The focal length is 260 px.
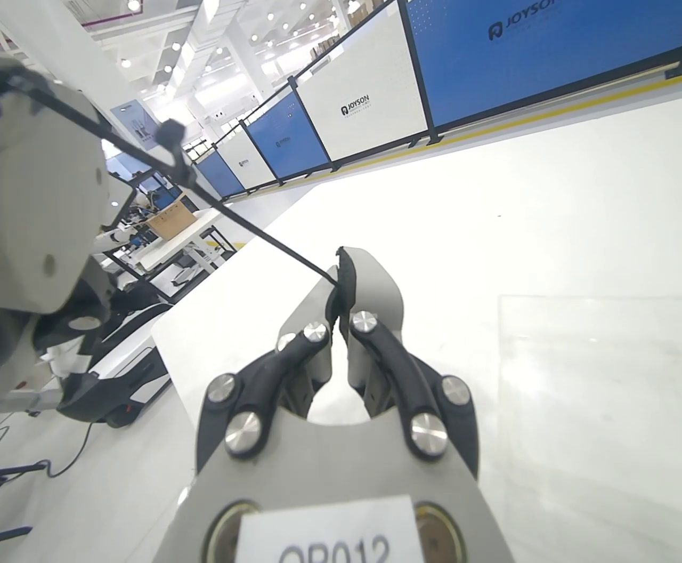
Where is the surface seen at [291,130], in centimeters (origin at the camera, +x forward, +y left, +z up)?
(264.3, 58.5, 152.7)

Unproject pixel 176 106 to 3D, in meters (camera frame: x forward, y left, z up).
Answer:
(5.682, 4.045, 3.883)

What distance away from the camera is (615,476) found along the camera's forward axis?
0.11 m

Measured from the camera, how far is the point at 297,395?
0.08 metres

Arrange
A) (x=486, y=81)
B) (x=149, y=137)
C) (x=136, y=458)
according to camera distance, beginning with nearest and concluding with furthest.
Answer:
1. (x=136, y=458)
2. (x=486, y=81)
3. (x=149, y=137)

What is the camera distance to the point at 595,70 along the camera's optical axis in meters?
1.43

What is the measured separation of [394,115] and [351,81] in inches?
18.17

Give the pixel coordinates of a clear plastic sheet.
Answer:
[585,374]

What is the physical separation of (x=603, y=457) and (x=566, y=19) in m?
2.23

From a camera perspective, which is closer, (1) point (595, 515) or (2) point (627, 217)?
(1) point (595, 515)

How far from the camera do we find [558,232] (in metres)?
0.23

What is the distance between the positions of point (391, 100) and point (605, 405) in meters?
2.45

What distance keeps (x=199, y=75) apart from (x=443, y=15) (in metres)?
6.52

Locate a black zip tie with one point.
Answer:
[265,236]

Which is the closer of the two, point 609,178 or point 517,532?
point 517,532

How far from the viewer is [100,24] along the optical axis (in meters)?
4.03

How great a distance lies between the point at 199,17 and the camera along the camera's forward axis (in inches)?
186.67

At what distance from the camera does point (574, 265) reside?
201 mm

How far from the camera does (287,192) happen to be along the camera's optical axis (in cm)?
280.4
